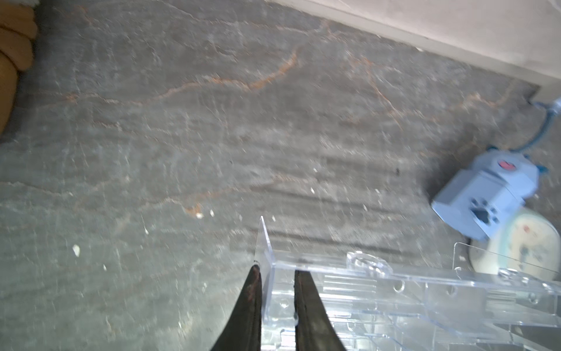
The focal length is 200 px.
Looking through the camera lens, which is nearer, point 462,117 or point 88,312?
point 88,312

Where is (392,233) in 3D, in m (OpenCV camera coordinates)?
(0.146, 0.081, 0.255)

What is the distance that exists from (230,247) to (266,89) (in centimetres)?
18.4

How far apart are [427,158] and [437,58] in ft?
0.46

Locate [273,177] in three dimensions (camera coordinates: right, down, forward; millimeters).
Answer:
(-9, 13, 241)

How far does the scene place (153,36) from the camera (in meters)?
0.24

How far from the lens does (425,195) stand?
264 mm

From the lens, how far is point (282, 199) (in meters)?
0.24

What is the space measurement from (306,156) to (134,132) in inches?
8.03

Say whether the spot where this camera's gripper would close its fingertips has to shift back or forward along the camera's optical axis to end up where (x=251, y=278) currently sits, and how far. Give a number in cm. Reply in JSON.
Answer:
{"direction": "back", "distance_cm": 2.0}

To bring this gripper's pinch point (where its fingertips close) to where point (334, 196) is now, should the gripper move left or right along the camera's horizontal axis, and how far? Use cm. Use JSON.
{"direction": "right", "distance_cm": 7.0}

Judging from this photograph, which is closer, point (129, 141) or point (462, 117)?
point (129, 141)

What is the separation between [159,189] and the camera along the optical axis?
22.5 cm

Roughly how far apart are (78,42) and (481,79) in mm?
535

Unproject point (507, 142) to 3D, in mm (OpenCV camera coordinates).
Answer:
(334, -32, 287)

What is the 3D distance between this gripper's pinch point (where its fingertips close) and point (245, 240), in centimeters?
14.7

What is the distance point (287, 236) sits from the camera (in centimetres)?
23.8

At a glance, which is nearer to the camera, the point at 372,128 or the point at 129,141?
the point at 129,141

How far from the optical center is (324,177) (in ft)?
0.82

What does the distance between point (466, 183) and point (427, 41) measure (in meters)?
0.20

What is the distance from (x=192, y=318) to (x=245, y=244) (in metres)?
0.09

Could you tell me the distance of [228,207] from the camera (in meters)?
0.23

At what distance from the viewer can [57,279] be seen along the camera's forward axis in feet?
0.68

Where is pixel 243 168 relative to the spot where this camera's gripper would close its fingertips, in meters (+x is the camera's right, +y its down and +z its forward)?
(-0.044, -0.049, 0.143)

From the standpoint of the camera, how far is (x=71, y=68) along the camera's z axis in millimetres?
223
